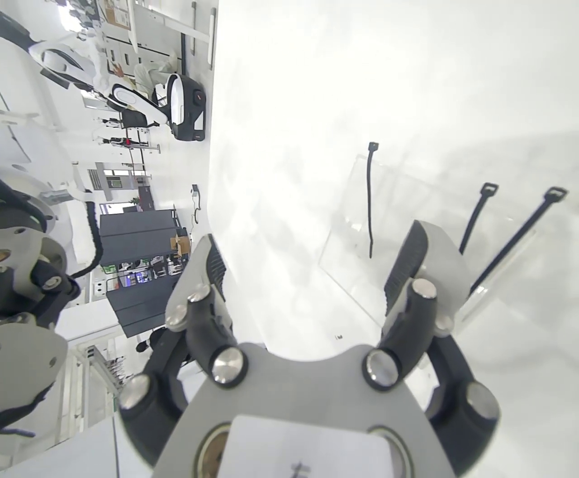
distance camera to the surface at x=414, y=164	13.7 centimetres.
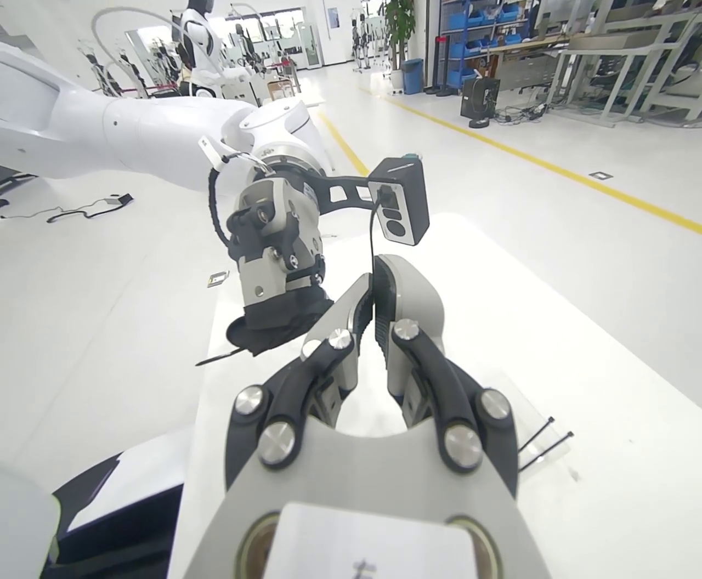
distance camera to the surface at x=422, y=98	464.1 centimetres.
